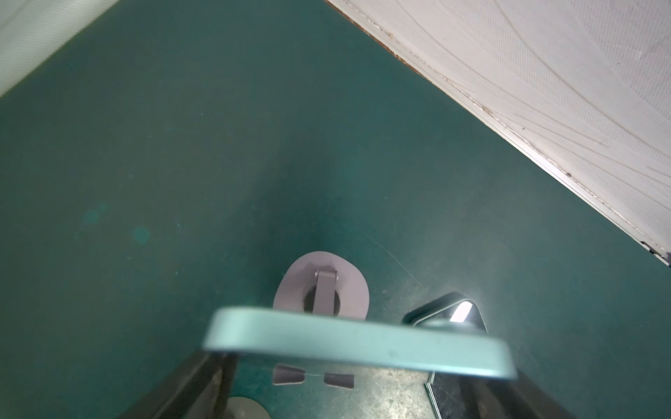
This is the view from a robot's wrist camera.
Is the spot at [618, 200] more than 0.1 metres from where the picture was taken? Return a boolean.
True
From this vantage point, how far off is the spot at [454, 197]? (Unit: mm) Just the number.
255
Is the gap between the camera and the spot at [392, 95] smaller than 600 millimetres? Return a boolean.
True
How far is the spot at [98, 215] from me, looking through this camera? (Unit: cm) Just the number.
21.3
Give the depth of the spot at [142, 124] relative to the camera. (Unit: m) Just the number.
0.231
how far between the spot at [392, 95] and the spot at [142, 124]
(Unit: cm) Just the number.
26.0
